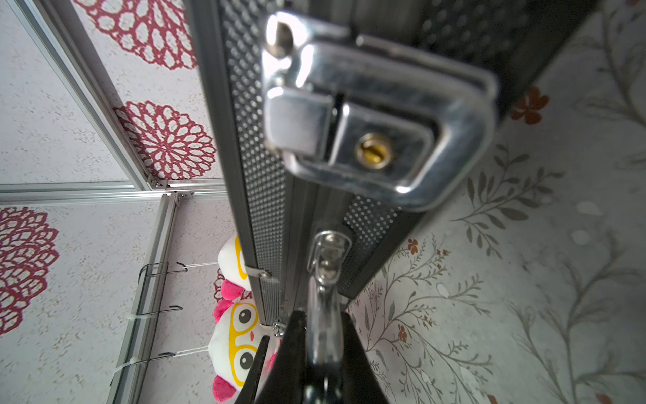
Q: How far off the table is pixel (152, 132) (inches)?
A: It's 13.9 inches up.
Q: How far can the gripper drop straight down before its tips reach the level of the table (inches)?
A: The drop is 4.3 inches.
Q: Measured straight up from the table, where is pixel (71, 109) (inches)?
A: It's 18.3 inches up.
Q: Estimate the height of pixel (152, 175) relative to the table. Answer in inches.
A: It's 15.6 inches up.
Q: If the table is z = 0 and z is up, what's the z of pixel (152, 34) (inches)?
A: It's 11.4 inches up.
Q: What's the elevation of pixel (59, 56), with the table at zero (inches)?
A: Its height is 16.1 inches.
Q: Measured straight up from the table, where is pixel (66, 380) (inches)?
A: Its height is 18.0 inches.
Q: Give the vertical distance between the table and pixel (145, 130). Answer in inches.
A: It's 14.4 inches up.
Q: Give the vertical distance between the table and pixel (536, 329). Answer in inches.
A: Its height is 0.0 inches.
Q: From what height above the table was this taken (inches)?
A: It's 5.1 inches up.
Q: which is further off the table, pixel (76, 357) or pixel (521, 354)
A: It's pixel (76, 357).
